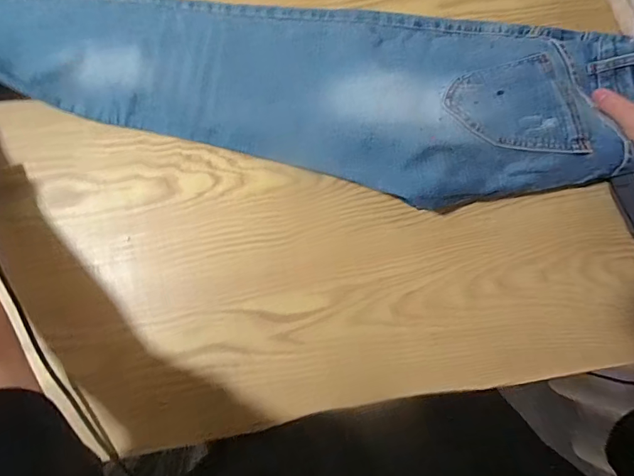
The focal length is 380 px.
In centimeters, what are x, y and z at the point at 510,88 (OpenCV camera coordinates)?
(21.2, -16.5, 40.7)

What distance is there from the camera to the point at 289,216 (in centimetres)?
43.6

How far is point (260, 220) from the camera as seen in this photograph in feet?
1.418

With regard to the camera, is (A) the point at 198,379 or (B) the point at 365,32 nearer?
(A) the point at 198,379

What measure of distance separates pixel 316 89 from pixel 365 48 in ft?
0.279

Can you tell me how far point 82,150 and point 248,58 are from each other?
0.737 ft

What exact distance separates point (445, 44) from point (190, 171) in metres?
0.345

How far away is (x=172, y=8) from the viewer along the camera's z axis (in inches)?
17.90

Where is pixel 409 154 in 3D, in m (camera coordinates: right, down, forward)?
(0.095, -0.087, 0.385)

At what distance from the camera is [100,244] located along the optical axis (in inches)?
16.46

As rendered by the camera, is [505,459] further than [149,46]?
No

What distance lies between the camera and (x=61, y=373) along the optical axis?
1.294 feet

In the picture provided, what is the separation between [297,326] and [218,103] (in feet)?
0.903

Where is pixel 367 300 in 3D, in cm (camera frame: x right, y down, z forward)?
(5.5, 6.8, 42.5)

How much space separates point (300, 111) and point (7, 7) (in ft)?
1.269

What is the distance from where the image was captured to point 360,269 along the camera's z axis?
0.430 metres

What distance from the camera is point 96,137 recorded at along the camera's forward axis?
0.432 metres

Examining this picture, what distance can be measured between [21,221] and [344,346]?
38.5 centimetres

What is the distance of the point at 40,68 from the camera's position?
41.0 cm

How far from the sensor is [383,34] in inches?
17.83
